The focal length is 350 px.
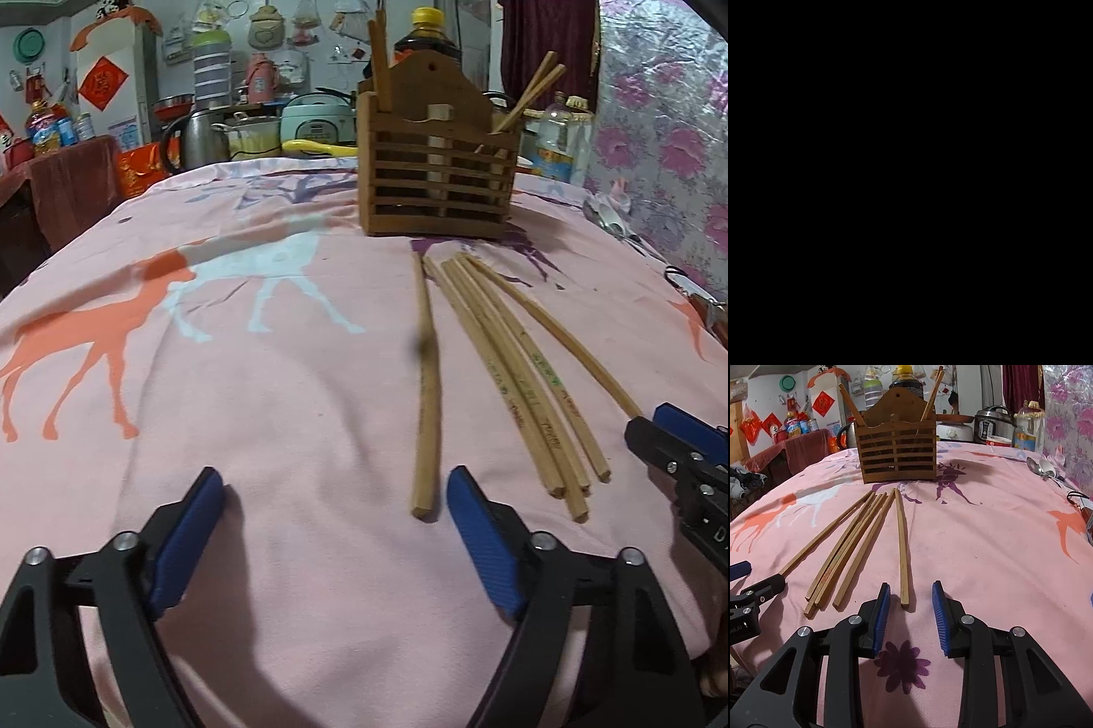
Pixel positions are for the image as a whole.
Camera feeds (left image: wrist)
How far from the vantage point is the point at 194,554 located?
76 millimetres

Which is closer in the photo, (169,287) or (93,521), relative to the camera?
(93,521)

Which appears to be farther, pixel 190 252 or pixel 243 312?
pixel 190 252

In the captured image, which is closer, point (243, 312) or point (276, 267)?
point (243, 312)

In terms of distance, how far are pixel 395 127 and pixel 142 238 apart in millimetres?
283

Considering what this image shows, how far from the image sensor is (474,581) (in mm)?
91

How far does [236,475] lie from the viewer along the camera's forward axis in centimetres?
11.7

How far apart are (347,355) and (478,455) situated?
0.08 metres

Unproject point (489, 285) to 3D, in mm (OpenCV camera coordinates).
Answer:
(94, -59, 239)

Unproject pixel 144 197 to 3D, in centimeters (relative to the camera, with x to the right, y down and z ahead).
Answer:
(-39.3, -31.6, 48.4)

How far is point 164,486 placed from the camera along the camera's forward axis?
109 mm

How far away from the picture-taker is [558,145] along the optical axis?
0.67 meters

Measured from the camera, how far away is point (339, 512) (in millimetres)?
109

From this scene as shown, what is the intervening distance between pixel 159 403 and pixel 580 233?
507mm

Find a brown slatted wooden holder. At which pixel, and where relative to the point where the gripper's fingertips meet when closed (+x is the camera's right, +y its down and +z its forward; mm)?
(439,168), offset (79, -213, 136)

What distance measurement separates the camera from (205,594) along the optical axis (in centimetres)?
8.1

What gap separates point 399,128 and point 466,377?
21.4 cm

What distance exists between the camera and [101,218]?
1.39 meters
